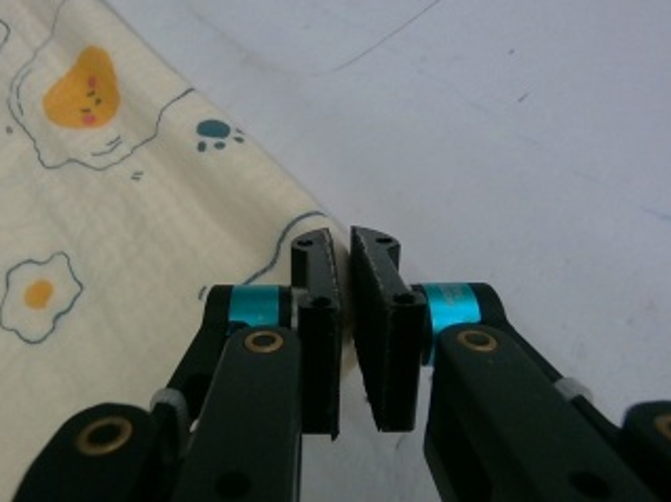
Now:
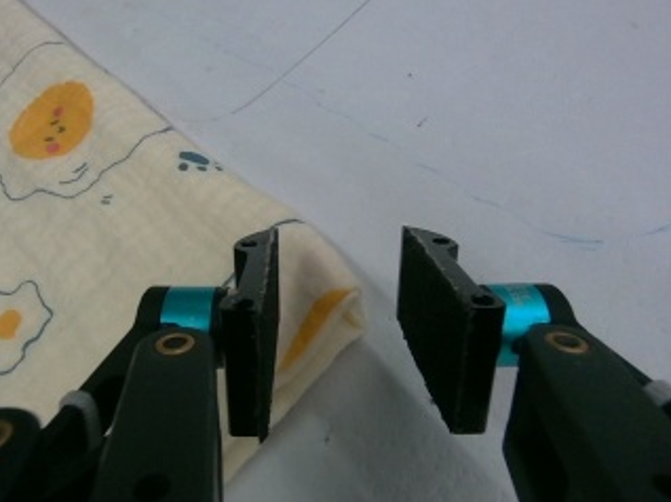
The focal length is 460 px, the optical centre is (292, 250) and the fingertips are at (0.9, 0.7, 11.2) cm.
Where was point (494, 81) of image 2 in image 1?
[597, 64]
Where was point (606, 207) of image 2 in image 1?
out of view
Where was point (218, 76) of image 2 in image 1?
[316, 35]
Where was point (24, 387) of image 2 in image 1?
[54, 358]
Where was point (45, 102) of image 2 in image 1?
[81, 71]
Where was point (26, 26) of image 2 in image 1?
out of view
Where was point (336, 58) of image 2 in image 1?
[437, 28]
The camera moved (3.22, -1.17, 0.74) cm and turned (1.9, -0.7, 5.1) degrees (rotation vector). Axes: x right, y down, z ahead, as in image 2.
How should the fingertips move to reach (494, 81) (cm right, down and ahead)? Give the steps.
Same point in image 1: (597, 64)
Lens distortion: small
Without the rotation = (597, 64) rotated by (-1.9, 0.7, -5.1) degrees = (584, 54)
Shift in x = 584 − 494 = 90 px
Pixels from centre = 584 − 292 = 292 px
Depth = (focal length × move right − pixels from centre × move ahead) ÷ shift = (460 × 3.22 − 292 × 0.74) ÷ 90 = (1481.2 − 216.08) ÷ 90 = 1265.12 ÷ 90 = 14.1 cm
Right of the camera = (x − centre x) × depth ÷ focal length = (494 − 292) × 14.1 ÷ 460 = 6.2 cm
Down from the camera = (y − centre y) × depth ÷ focal length = (81 − 250) × 14.1 ÷ 460 = -5.2 cm
From the fingertips = (right, down, depth) − fingertips = (6.2, -5.2, 14.1) − (0.9, 0.7, 11.2) = (5.3, -5.9, 2.9) cm
If I closed now, would that point be between the fingertips? no
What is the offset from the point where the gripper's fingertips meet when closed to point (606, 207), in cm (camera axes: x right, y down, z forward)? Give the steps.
Same point in image 1: out of view, so can't triangulate
Depth ≈ 12.1 cm
Right of the camera = (x − centre x) × depth ÷ focal length = (606 − 292) × 12.1 ÷ 460 = 8.3 cm
Down from the camera = (y − centre y) × depth ÷ focal length = (207 − 250) × 12.1 ÷ 460 = -1.1 cm
From the fingertips = (right, down, depth) − fingertips = (8.3, -1.1, 12.1) − (0.9, 0.7, 11.2) = (7.4, -1.8, 0.9) cm
If I closed now, would that point be between the fingertips? no
